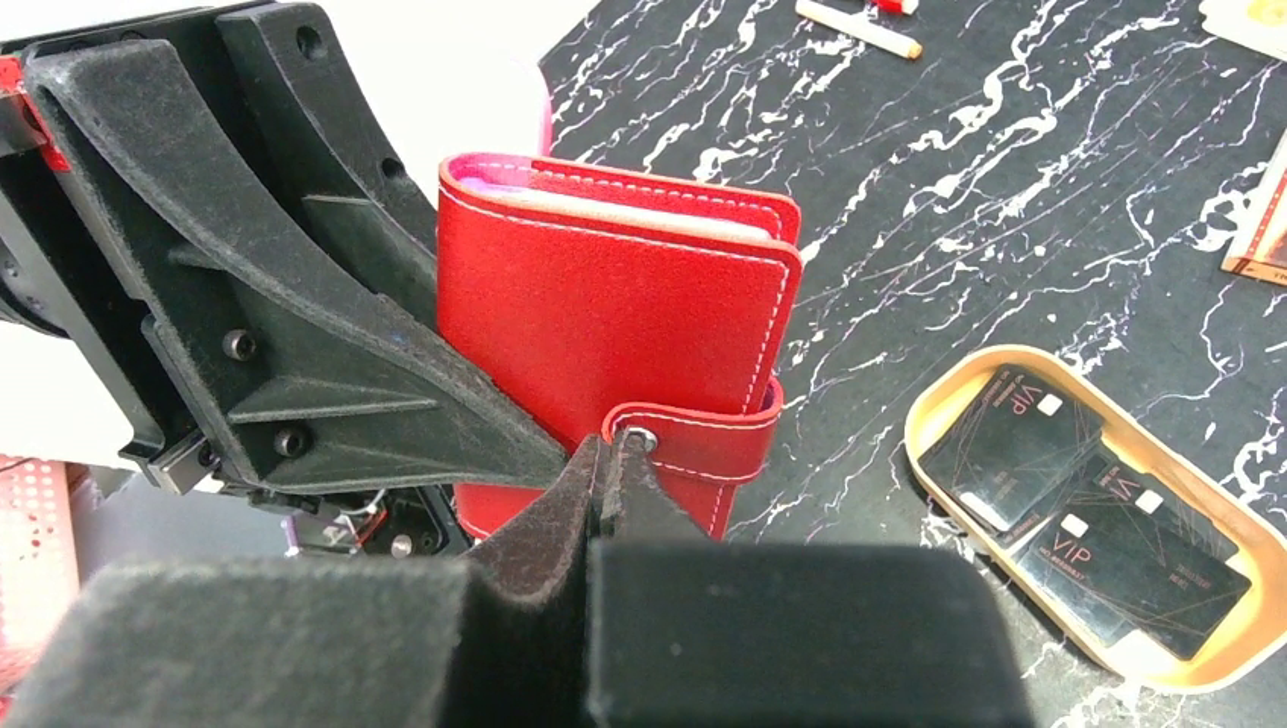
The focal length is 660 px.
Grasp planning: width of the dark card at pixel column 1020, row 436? 8.6 cm
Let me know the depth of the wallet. 12.7 cm
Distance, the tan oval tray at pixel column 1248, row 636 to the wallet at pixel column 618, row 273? 38.2 cm
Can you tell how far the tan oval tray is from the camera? 31.6 cm
